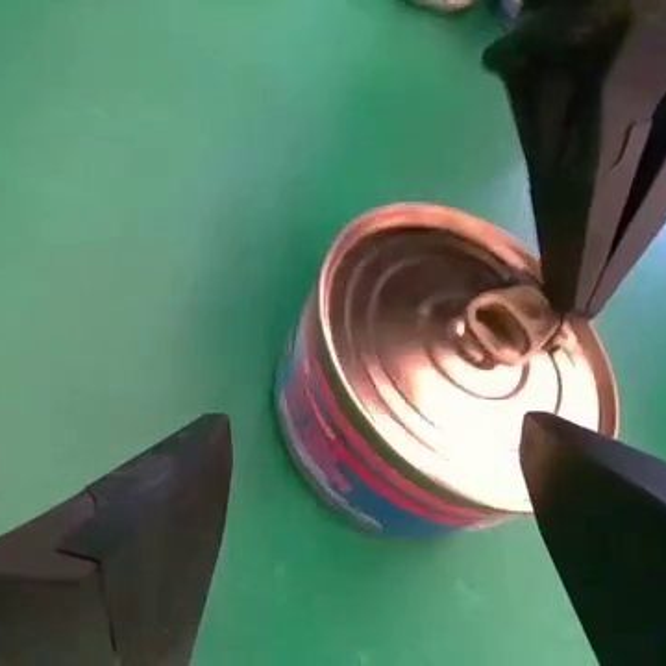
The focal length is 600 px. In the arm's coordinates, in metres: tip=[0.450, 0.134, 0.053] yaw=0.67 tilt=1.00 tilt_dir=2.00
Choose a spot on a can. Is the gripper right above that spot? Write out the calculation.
Can: at (400, 406)
Going straight down, the gripper lands at: (292, 522)
Error right in the image: about 0.012 m
Error up in the image: about 0.017 m
Image right, in the arm's axes = (cos(yaw), sin(yaw)) = (cos(0.67), sin(0.67)) = (0.784, 0.621)
Image up, in the arm's axes = (-sin(yaw), cos(yaw)) = (-0.621, 0.784)
Move = error right * image right + error up * image up = 0.012 * (0.784, 0.621) + 0.017 * (-0.621, 0.784) = (-0.001, 0.021) m
Target = tip + move = (0.450, 0.134) + (-0.001, 0.021) = (0.449, 0.155) m
Distance to move = sqrt((-0.001)^2 + 0.021^2) = 0.021 m
Lined up (within 0.02 m)? 0.021 >= 0.02, so no
